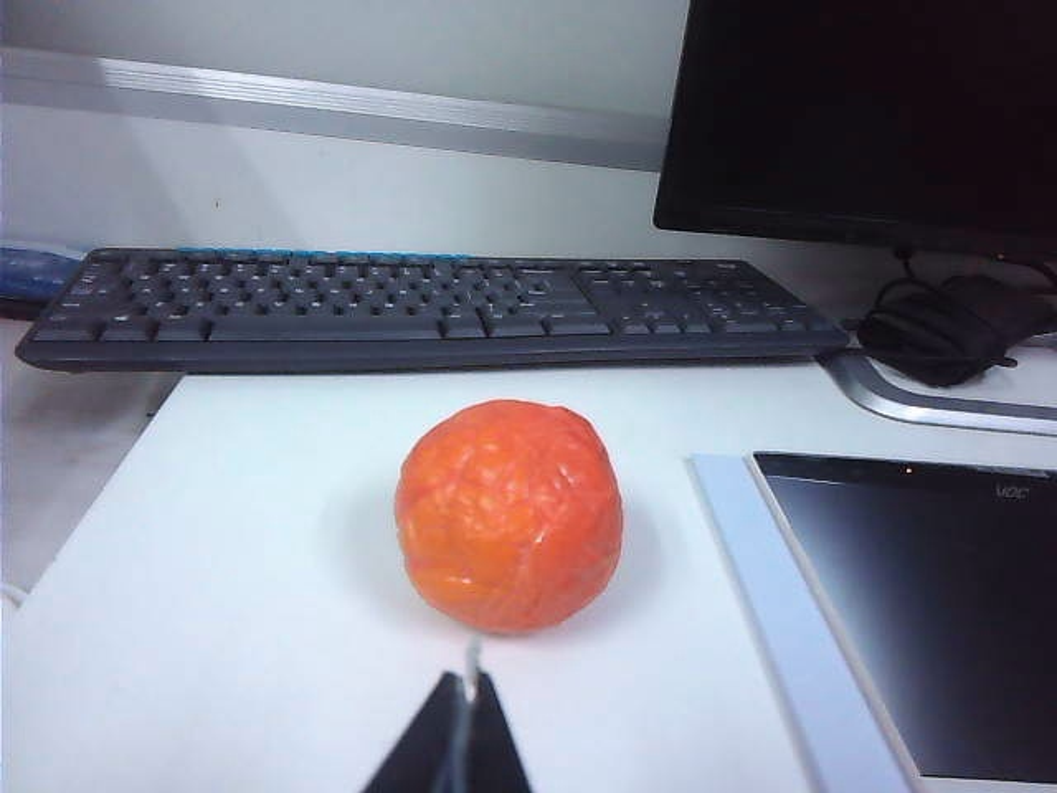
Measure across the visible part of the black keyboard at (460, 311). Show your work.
Actual size ≈ 43.6 cm
Edges: (42, 311), (818, 311)
Size in the image = 818 − 42 = 776 px
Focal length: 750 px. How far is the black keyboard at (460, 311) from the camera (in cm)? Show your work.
Distance from the camera = focal length × actual size / size in the image = 750 × 43.6 / 776 = 42.1 cm
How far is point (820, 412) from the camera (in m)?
0.41
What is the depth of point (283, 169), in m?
0.56
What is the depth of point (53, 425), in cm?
41.5
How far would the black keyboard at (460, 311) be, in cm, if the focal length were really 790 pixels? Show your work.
Distance from the camera = focal length × actual size / size in the image = 790 × 43.6 / 776 = 44.4 cm
